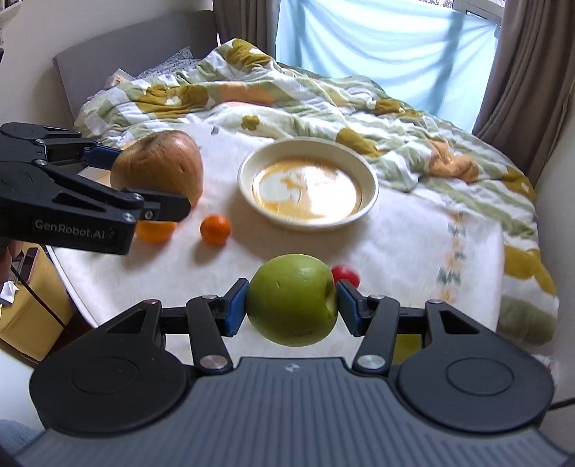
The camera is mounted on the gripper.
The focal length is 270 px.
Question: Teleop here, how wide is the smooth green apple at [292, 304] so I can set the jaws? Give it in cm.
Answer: 4.3 centimeters

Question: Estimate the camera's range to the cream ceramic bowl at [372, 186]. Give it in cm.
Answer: 36.2 centimeters

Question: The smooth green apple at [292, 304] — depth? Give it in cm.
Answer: 11.4 centimeters

